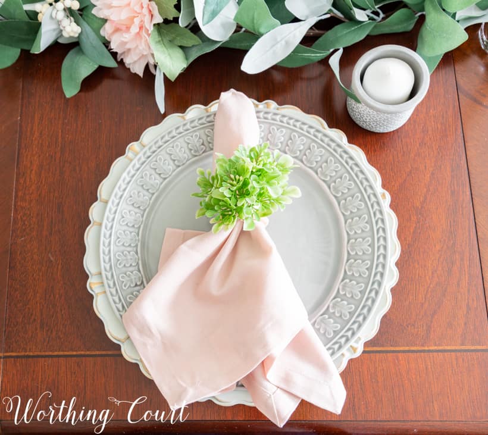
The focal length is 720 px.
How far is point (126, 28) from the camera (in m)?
0.72
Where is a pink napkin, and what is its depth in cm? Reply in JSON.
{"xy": [230, 311], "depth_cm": 65.1}
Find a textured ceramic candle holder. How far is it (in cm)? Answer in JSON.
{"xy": [381, 110], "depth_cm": 68.9}
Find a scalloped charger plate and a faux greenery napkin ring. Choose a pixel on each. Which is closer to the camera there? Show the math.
Scalloped charger plate: pixel (305, 234), depth: about 70.3 cm
Faux greenery napkin ring: pixel (245, 187), depth: about 61.8 cm
Compare the depths: 61.8 < 70.3
Closer to the camera: faux greenery napkin ring
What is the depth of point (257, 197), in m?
0.62
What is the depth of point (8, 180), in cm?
75.9
